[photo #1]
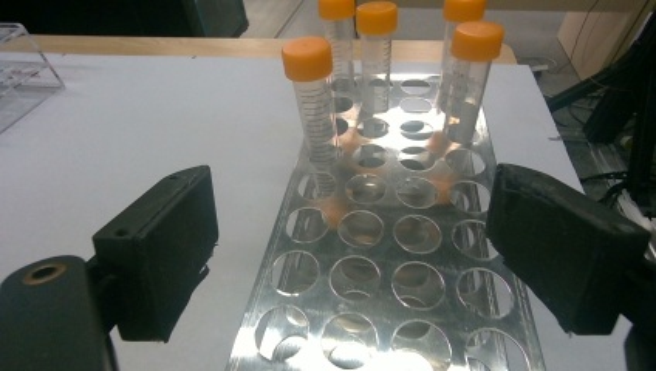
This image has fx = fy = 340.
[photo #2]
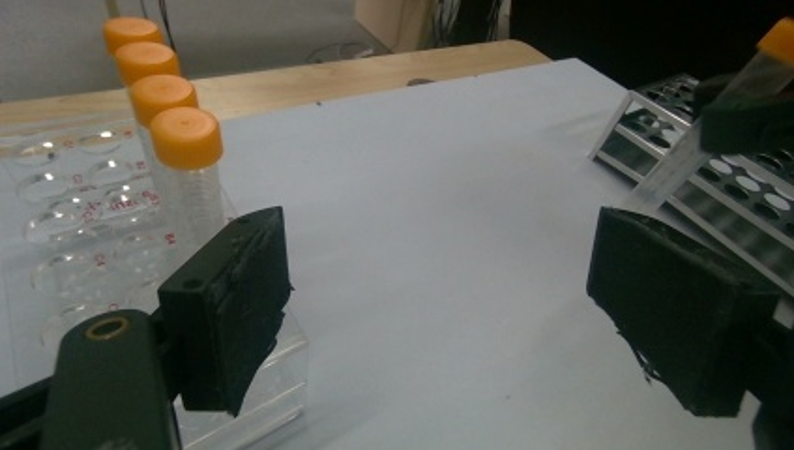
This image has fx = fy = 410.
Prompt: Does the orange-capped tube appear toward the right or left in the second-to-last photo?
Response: Right

